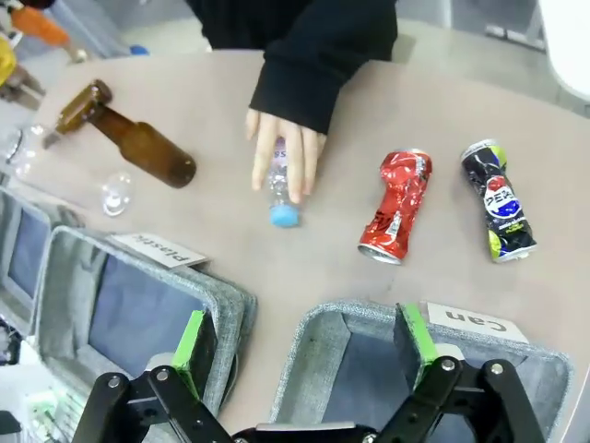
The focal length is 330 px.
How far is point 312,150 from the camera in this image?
1.189 ft

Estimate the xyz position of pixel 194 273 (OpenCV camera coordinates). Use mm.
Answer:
(-114, 51, 362)

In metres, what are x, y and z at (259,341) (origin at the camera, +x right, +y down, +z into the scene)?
(-0.044, 0.137, 0.389)

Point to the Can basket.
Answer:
[359, 316]

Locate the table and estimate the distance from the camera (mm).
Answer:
(434,101), 395 mm

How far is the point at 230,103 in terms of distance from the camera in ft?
1.564

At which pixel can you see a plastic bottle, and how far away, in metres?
(279, 194), 0.411 metres

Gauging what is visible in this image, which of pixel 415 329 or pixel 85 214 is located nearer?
pixel 415 329

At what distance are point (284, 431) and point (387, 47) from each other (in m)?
0.488

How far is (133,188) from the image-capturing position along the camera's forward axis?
493 millimetres

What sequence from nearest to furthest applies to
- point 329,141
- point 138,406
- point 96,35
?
point 138,406 < point 329,141 < point 96,35

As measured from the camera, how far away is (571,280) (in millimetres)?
304

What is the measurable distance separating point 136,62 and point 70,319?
1.647 feet

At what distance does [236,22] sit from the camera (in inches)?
19.18

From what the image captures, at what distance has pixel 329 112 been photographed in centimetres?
35.0

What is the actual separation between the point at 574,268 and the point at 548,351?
0.147m

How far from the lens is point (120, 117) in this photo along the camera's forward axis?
1.101ft

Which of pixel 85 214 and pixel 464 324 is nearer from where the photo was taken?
pixel 464 324

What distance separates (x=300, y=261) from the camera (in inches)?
15.66

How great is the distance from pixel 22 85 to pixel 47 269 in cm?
210.9
